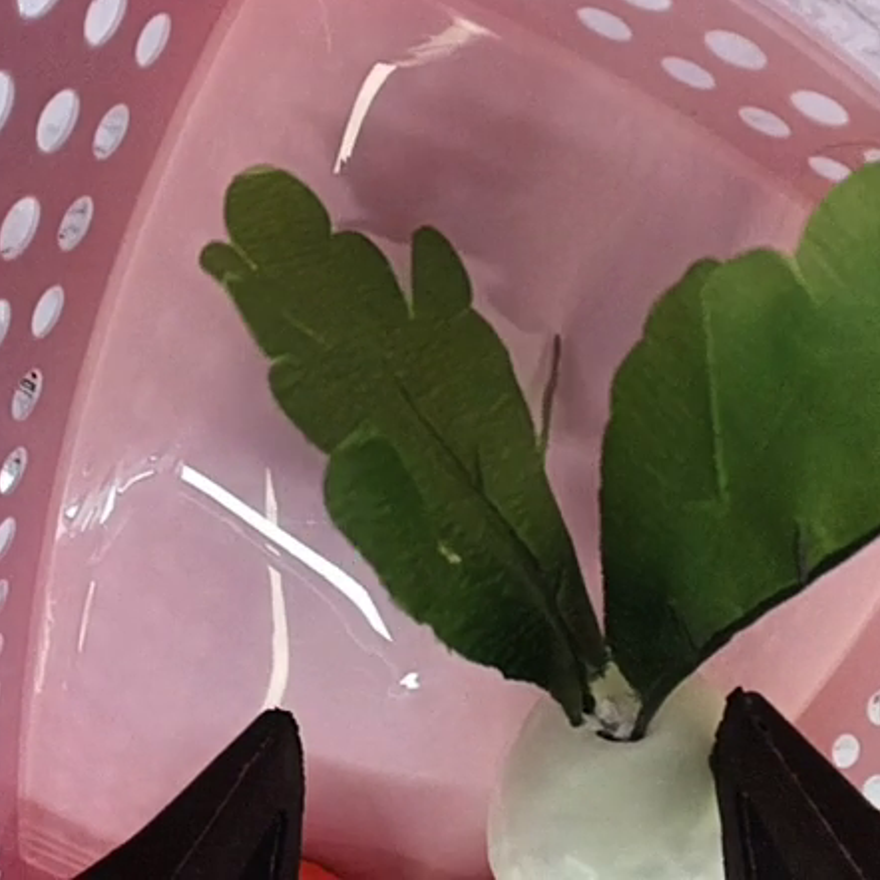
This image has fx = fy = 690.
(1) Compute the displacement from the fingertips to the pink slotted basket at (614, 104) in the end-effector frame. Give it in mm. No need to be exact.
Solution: Right by 20 mm; up by 85 mm; forward by 61 mm
